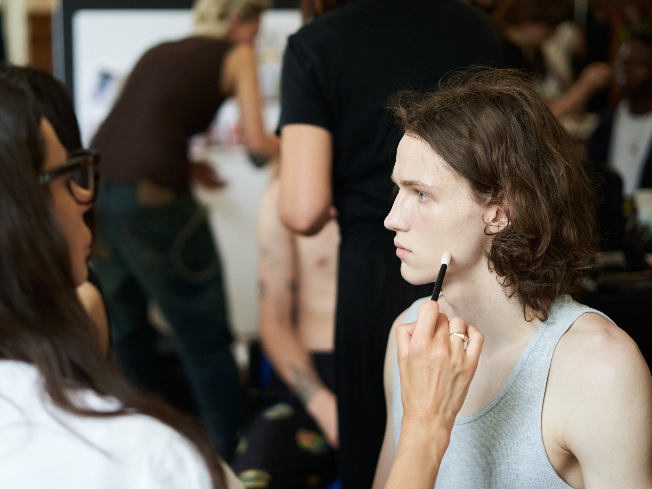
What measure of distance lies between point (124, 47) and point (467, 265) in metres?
2.67

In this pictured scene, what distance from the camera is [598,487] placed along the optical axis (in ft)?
2.38

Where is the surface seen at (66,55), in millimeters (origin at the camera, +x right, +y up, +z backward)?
(-1241, 906, -3004)

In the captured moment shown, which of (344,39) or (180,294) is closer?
(344,39)

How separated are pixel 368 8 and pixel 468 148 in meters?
0.43

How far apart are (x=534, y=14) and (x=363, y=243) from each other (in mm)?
1878

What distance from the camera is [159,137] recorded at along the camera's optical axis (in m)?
1.99

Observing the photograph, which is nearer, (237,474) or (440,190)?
(440,190)

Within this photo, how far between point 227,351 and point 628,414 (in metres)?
1.60

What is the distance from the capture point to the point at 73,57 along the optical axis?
300 centimetres

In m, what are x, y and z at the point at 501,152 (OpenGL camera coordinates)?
(0.22, 0.12, -0.78)

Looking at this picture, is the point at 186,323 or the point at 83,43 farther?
the point at 83,43

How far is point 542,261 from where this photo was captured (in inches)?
32.1

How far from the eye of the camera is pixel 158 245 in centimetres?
209

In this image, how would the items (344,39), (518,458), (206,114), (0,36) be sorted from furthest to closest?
(0,36), (206,114), (344,39), (518,458)

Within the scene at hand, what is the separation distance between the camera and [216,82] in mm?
2001

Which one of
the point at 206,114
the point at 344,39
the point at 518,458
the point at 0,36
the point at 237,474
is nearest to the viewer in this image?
the point at 518,458

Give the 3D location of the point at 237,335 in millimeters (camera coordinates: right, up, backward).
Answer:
(-459, -471, -3254)

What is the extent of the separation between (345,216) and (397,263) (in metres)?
0.15

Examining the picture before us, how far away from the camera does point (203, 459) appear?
0.58 meters

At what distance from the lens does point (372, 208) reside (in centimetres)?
114

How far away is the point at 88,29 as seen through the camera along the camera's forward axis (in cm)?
298

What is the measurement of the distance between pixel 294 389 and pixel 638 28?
9.06 feet
